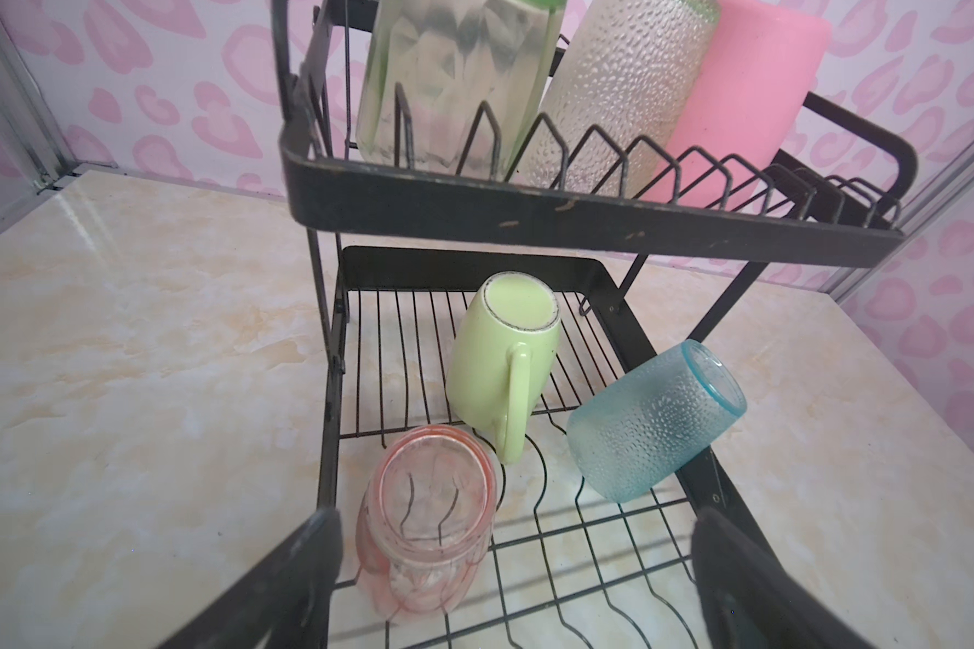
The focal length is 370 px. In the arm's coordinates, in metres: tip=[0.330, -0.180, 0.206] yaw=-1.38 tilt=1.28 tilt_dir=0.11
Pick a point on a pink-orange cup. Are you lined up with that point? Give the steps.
Pink-orange cup: at (426, 521)
Spot straight below the gripper: below the picture
Gap right in the picture ~ -0.016 m
Gap up in the picture ~ 0.032 m
Picture right, in the arm's axes = (cos(yaw), sin(yaw)) = (cos(-1.38), sin(-1.38)) = (0.190, -0.982)
Picture up, in the arm's axes = (-sin(yaw), cos(yaw)) = (0.982, 0.190)
Move = gap right * picture right + gap up * picture up = -0.016 * (0.190, -0.982) + 0.032 * (0.982, 0.190) = (0.028, 0.022) m
Goal = tip + move = (0.330, -0.180) + (0.028, 0.022) = (0.358, -0.158) m
Distance to move = sqrt(0.028**2 + 0.022**2) = 0.036 m
Lined up (within 0.02 m)? 0.036 >= 0.02, so no
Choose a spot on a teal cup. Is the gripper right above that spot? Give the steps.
Teal cup: at (655, 418)
Spot straight below the gripper: below the picture
Gap right in the picture ~ 0.128 m
Gap up in the picture ~ 0.105 m
Picture right, in the arm's axes = (cos(yaw), sin(yaw)) = (cos(-1.38), sin(-1.38)) = (0.190, -0.982)
Picture up, in the arm's axes = (-sin(yaw), cos(yaw)) = (0.982, 0.190)
Move = gap right * picture right + gap up * picture up = 0.128 * (0.190, -0.982) + 0.105 * (0.982, 0.190) = (0.127, -0.106) m
Goal = tip + move = (0.330, -0.180) + (0.127, -0.106) = (0.457, -0.286) m
Distance to move = sqrt(0.127**2 + (-0.106)**2) = 0.165 m
Lined up (within 0.02 m)? 0.165 >= 0.02, so no
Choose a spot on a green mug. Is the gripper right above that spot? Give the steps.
Green mug: at (500, 362)
Spot straight below the gripper: below the picture
Gap right in the picture ~ 0.018 m
Gap up in the picture ~ 0.128 m
Picture right, in the arm's axes = (cos(yaw), sin(yaw)) = (cos(-1.38), sin(-1.38)) = (0.190, -0.982)
Picture up, in the arm's axes = (-sin(yaw), cos(yaw)) = (0.982, 0.190)
Move = gap right * picture right + gap up * picture up = 0.018 * (0.190, -0.982) + 0.128 * (0.982, 0.190) = (0.129, 0.007) m
Goal = tip + move = (0.330, -0.180) + (0.129, 0.007) = (0.459, -0.173) m
Distance to move = sqrt(0.129**2 + 0.007**2) = 0.129 m
Lined up (within 0.02 m)? 0.129 >= 0.02, so no
